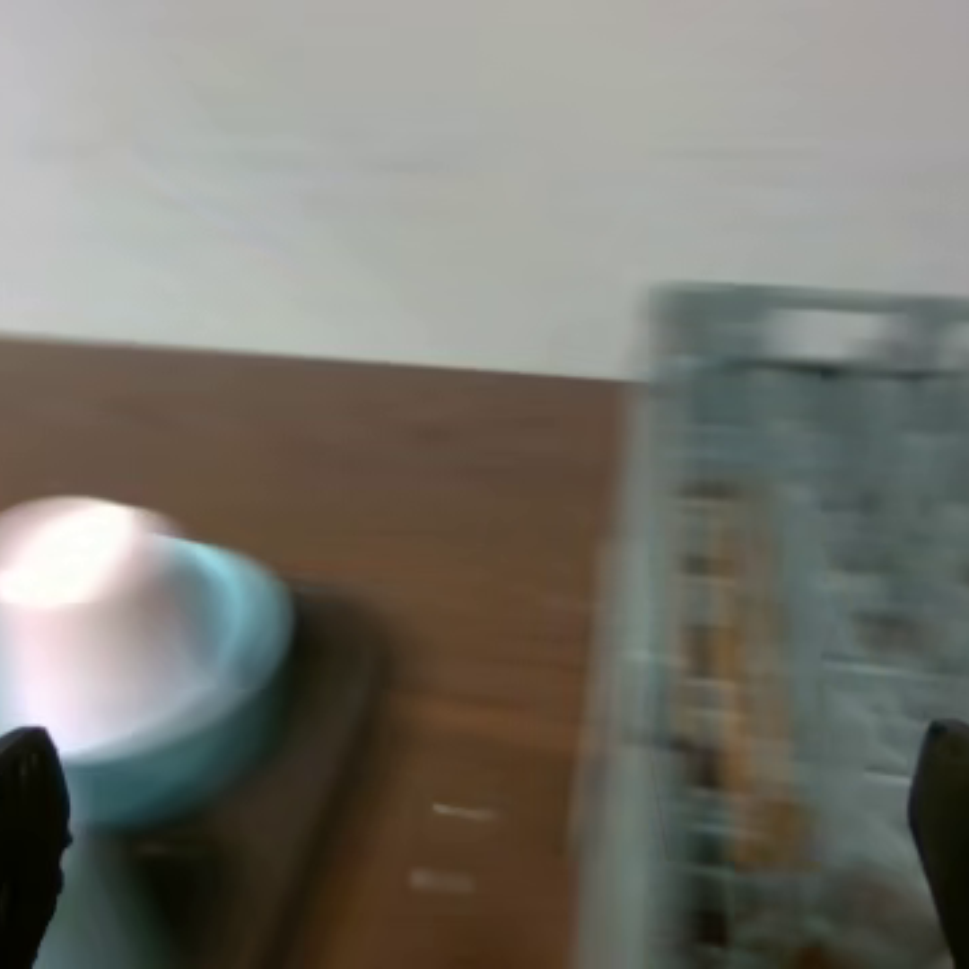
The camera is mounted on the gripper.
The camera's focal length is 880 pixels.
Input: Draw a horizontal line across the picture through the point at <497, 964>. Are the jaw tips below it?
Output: no
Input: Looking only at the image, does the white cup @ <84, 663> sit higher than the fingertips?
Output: yes
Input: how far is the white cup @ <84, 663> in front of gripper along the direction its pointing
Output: 14.4 centimeters
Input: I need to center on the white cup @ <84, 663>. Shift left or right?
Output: left
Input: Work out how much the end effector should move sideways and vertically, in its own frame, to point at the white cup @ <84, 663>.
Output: left by 11.7 centimeters, then down by 8.9 centimeters
